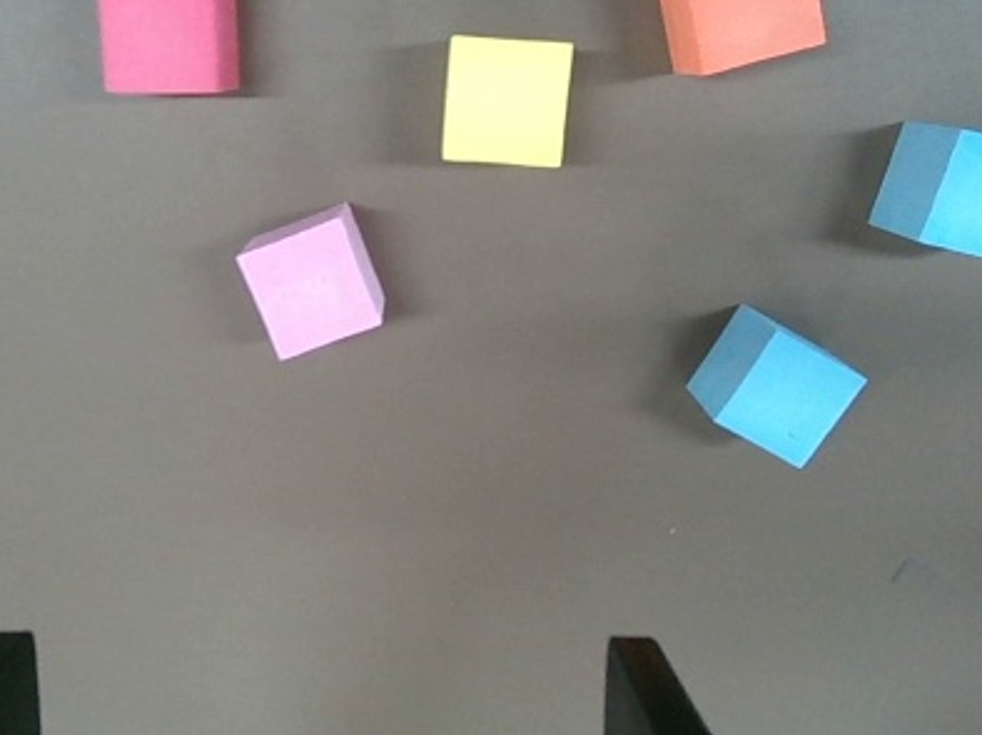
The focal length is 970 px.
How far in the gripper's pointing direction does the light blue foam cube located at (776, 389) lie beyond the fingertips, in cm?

36.3

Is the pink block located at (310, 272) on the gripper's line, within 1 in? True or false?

False

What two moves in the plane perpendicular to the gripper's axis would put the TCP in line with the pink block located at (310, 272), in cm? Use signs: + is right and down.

(-2.8, -6.0)

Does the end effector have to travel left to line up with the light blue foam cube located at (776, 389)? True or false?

False

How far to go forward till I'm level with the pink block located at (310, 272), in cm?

36.0

